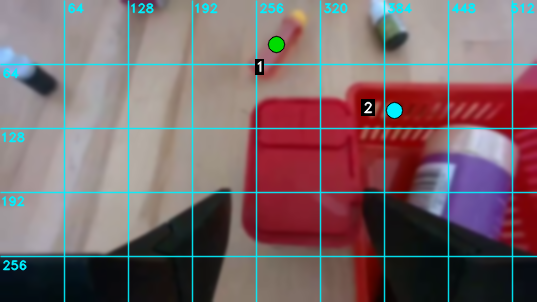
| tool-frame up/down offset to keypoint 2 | 23 mm up. |
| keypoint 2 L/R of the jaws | Right. |
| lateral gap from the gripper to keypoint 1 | 5 mm left. |
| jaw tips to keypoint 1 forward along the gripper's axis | 143 mm. |
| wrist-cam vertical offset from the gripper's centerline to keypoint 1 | 61 mm up. |
